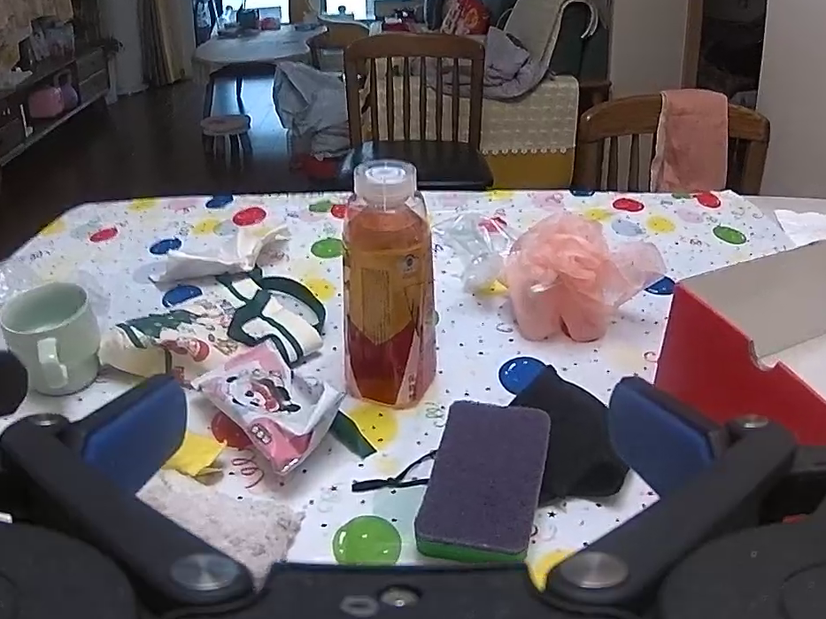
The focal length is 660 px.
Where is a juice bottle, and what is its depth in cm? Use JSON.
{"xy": [389, 277], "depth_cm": 45.0}
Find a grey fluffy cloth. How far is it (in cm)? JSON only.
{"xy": [256, 532], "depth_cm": 37.2}
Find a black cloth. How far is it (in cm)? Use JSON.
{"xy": [581, 468], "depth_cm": 39.6}
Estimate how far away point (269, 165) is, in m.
3.128
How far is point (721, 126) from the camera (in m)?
1.229
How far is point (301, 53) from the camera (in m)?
3.412
